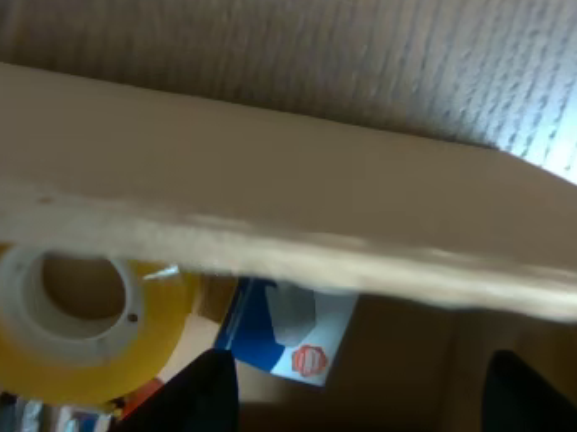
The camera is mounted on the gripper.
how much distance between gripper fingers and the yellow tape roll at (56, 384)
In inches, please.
Around 3.3 inches to the yellow tape roll at (56, 384).

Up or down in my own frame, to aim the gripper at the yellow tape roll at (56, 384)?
To aim directly at the yellow tape roll at (56, 384), the end effector must shift, in its own frame, down.

